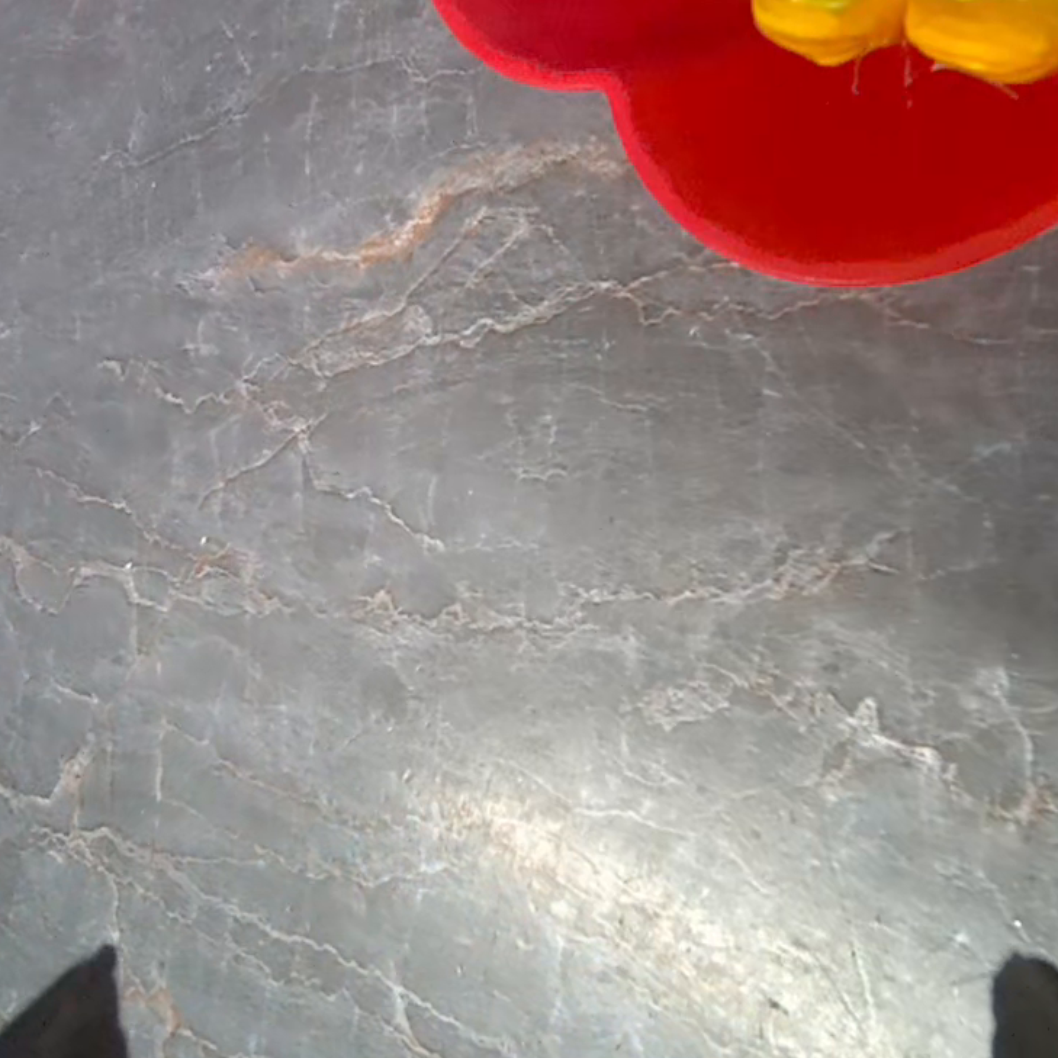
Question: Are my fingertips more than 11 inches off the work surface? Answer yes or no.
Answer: No.

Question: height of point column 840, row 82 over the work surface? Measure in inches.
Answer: 1.2

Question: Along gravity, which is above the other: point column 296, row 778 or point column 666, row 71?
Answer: point column 666, row 71

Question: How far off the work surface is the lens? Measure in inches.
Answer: 8.2

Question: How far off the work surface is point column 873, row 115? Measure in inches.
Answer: 1.3

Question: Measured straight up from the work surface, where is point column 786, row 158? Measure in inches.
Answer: 1.7

